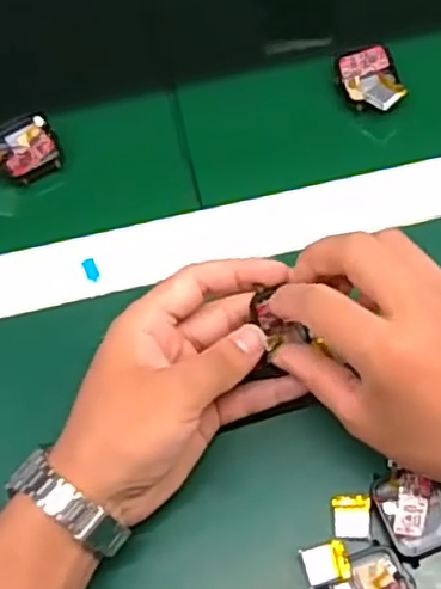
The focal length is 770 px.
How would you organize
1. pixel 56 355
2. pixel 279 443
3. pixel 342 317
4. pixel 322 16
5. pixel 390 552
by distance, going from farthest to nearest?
pixel 322 16, pixel 56 355, pixel 279 443, pixel 390 552, pixel 342 317

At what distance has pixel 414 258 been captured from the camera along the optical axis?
32.4 centimetres

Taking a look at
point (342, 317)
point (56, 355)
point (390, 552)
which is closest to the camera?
point (342, 317)

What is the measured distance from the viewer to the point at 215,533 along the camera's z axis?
372mm

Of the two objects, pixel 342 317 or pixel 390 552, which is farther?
pixel 390 552

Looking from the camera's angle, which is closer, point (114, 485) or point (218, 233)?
point (114, 485)

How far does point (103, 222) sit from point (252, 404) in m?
0.181

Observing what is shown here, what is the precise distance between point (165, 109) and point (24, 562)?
30.2 cm

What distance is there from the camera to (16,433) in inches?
17.54

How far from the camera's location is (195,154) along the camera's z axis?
1.629 ft

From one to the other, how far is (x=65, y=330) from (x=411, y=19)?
84.9 centimetres

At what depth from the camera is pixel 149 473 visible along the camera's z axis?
336 millimetres

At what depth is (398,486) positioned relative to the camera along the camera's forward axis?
0.366m

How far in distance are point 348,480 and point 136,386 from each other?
0.122 meters

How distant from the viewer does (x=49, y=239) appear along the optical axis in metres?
0.508

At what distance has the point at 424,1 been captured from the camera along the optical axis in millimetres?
1081

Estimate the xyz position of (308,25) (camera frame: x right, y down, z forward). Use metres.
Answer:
(0.133, -0.394, 1.180)

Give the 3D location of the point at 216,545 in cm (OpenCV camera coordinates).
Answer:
(-0.2, 12.4, 37.0)

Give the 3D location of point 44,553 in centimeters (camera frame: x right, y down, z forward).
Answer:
(-7.5, 11.1, 32.6)

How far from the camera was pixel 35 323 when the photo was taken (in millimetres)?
448

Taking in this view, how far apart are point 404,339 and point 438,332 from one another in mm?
15

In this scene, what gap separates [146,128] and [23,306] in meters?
0.141

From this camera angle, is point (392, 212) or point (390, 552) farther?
point (392, 212)
